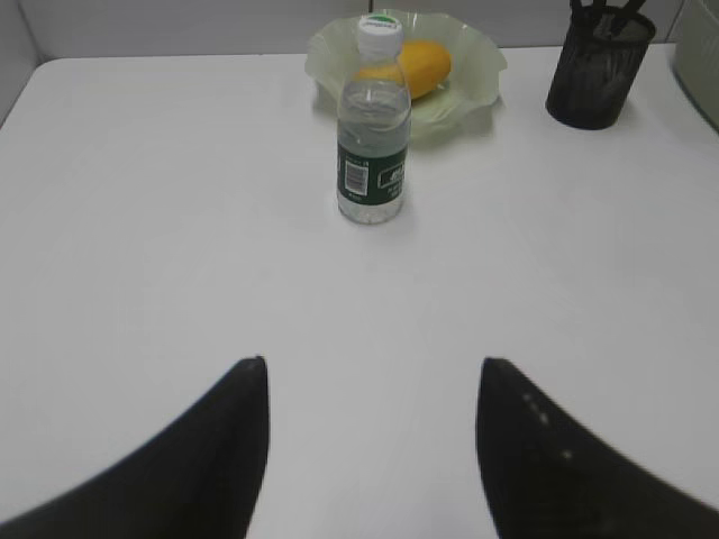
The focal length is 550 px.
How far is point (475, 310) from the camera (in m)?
0.414
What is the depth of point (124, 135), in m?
0.557
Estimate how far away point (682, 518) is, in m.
0.064
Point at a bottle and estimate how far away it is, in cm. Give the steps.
Pixel: (375, 101)
Opposite edges: (338, 117), (409, 119)
Size in pixels = sqrt((409 - 338)^2 + (119 - 117)^2) = 71 px
Physical size: about 5.2 cm
Depth = focal length * physical size / size in pixels = 550 * 5.2 / 71 = 40.3 cm
